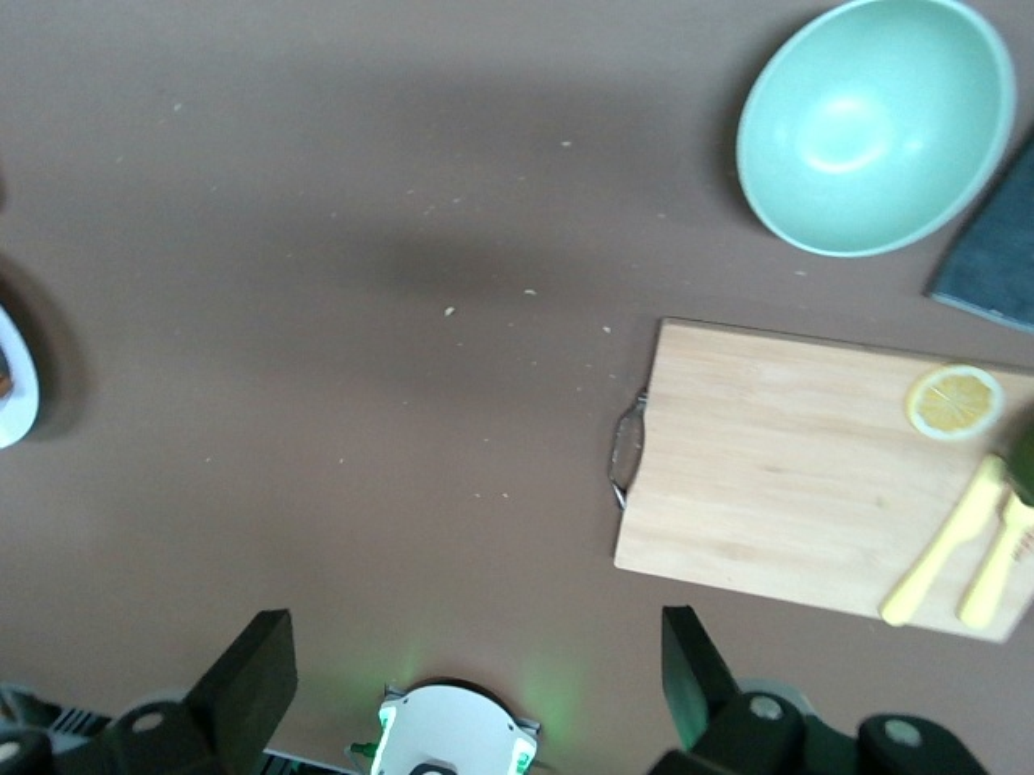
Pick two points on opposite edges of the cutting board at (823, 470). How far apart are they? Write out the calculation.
Real size ≈ 23.8 cm
Endpoints: (645, 436), (957, 497)
Apparent size = √((957 − 645)² + (497 − 436)²) = 318 px
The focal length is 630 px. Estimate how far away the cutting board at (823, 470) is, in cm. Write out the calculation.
Distance = focal length × real size ÷ apparent size = 630 × 23.8 ÷ 318 = 47.2 cm
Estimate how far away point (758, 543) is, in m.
0.52
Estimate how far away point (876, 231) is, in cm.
36.8
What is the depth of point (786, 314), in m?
0.44
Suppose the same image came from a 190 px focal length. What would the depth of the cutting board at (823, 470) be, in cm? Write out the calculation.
Distance = focal length × real size ÷ apparent size = 190 × 23.8 ÷ 318 = 14.2 cm
